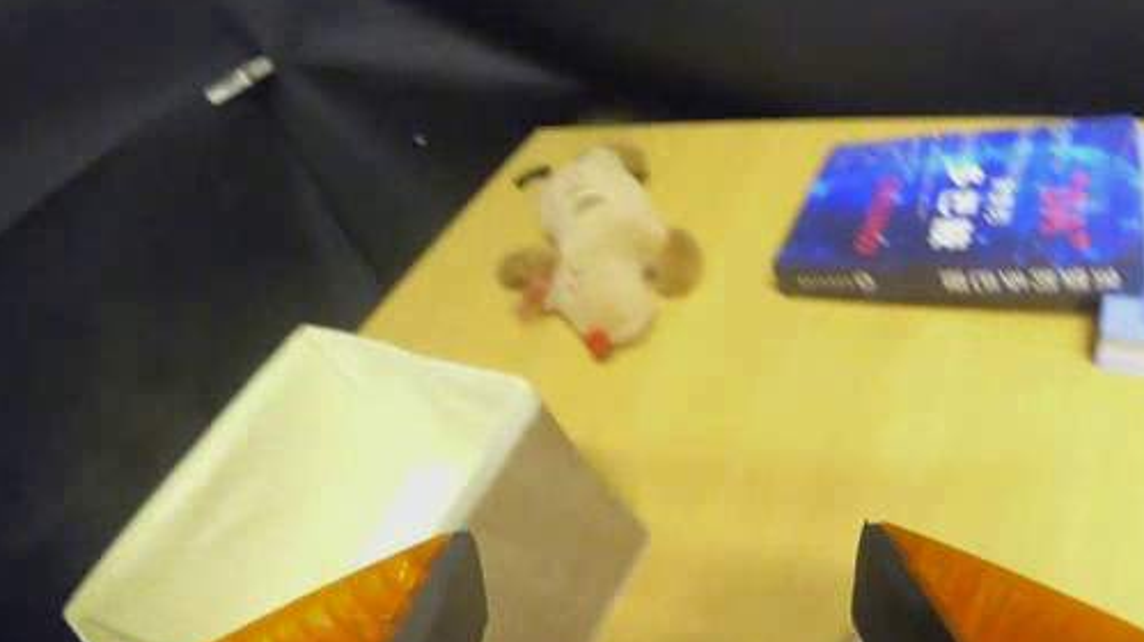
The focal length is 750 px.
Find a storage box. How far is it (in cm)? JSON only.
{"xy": [381, 448], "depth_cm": 47.8}
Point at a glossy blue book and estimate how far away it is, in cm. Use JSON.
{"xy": [1003, 218], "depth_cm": 47.6}
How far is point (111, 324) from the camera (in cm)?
79.5
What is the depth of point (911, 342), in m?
0.487
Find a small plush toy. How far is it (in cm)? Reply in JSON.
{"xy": [615, 260], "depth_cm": 58.7}
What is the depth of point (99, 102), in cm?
78.2
